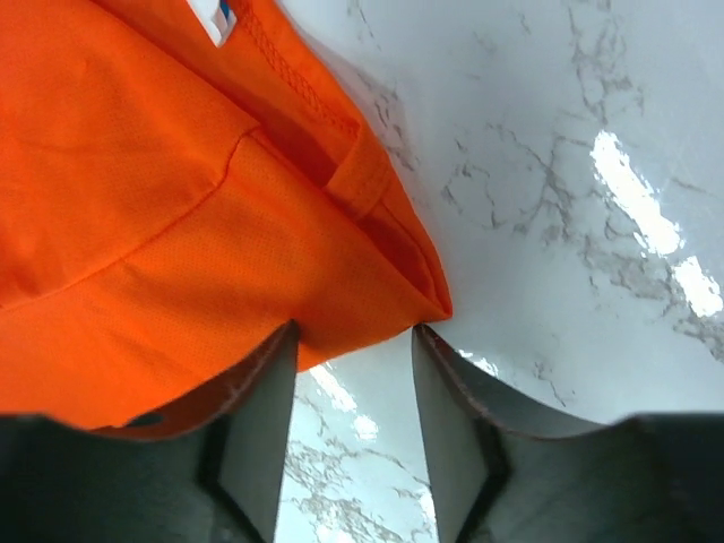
Prompt: How far back from the lens is pixel (640,284)? A rough figure will do.
Response: 0.12 m

Prompt: How far back from the lens is pixel (33,341)? A rough figure will do.
Response: 0.21 m

Prompt: How far back from the lens is pixel (269,368)? A rough figure will do.
Response: 0.10 m

Prompt: How far back from the lens is pixel (328,252)? A rough figure will do.
Response: 0.14 m

Prompt: How far back from the lens is pixel (227,224)? A rough figure will do.
Response: 0.15 m

Prompt: How far back from the lens is pixel (220,170)? A rough figure will do.
Response: 0.14 m

Prompt: distance from camera to pixel (227,173)? A rough figure will do.
Response: 0.14 m

Prompt: How distant is pixel (227,173) from pixel (640,284)? A rough figure will do.
Response: 0.13 m

